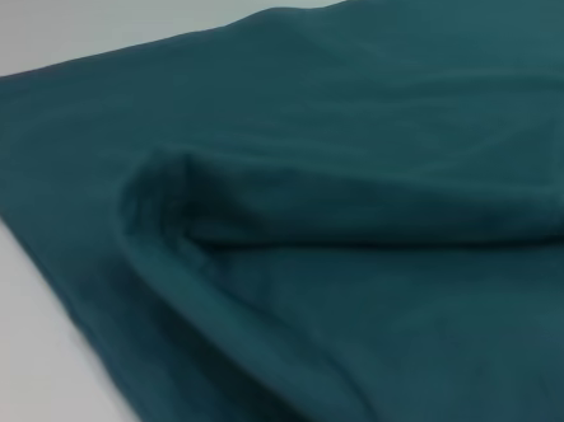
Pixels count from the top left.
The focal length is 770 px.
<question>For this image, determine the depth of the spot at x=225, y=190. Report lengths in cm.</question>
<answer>The depth is 31.3 cm.</answer>
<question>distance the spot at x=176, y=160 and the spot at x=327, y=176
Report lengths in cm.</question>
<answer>They're about 6.1 cm apart.</answer>
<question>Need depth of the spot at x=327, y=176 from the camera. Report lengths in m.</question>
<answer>It's 0.314 m away.</answer>
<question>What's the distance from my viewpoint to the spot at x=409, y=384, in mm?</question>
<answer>Its depth is about 258 mm.</answer>
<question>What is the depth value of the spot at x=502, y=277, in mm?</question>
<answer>That's 312 mm.</answer>
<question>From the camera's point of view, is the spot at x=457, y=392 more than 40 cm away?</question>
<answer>No</answer>
